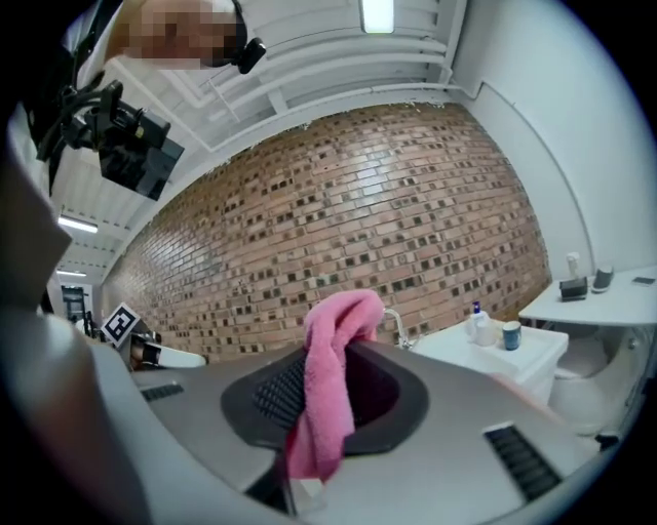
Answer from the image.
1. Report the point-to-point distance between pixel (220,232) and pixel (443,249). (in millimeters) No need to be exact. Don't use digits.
One thousand four hundred thirty-two millimetres
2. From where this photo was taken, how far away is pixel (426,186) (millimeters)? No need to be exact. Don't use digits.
Seven hundred seventy-two millimetres
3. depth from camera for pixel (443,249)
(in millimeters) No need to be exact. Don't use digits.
Seven hundred fourteen millimetres
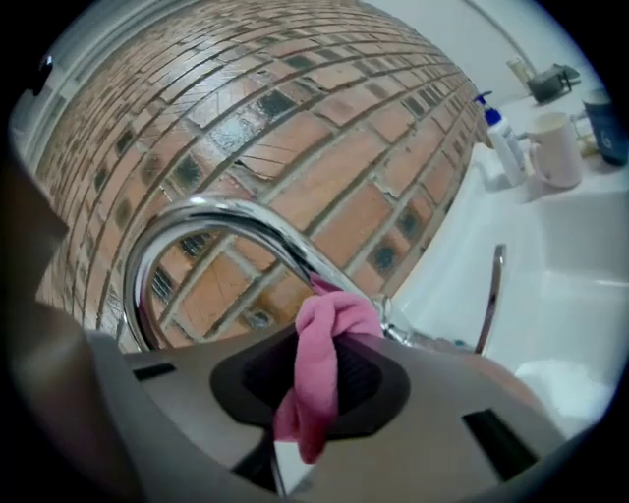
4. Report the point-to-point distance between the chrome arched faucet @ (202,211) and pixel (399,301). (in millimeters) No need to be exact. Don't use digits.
Two hundred twenty-six millimetres
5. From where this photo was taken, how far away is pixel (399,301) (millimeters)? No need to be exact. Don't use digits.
One hundred seventy-eight millimetres
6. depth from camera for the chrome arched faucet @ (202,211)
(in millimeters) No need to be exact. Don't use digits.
Sixty-eight millimetres
